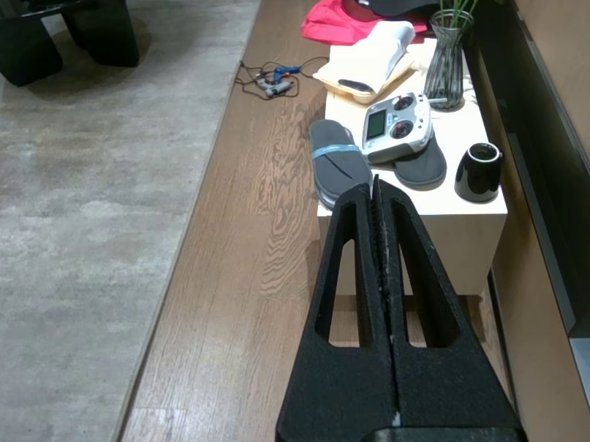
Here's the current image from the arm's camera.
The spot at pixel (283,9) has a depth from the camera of 243.5 cm.
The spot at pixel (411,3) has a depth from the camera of 134.1 cm.
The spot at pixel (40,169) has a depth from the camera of 175.9 cm.
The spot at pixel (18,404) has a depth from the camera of 118.1 cm.
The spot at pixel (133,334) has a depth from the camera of 127.1 cm.
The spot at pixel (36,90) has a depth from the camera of 213.1 cm.
